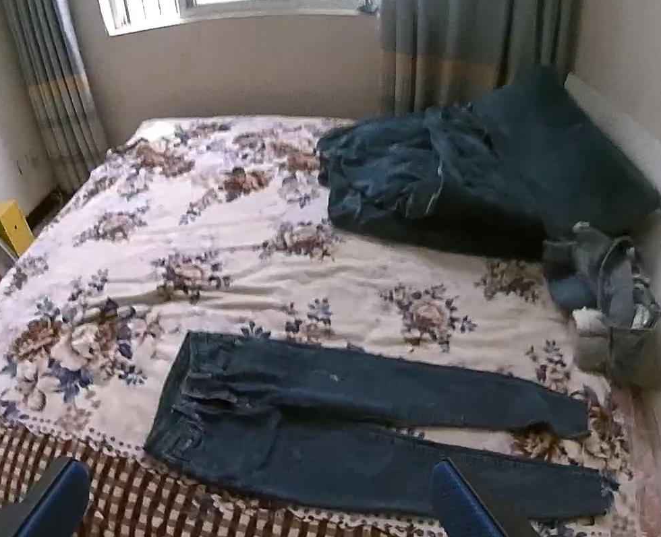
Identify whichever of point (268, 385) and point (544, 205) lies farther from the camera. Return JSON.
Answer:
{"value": "point (544, 205)"}
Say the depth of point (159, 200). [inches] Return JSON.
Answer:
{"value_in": 48.0}
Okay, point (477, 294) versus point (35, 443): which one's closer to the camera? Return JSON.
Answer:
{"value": "point (35, 443)"}
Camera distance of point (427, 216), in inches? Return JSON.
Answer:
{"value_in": 41.9}
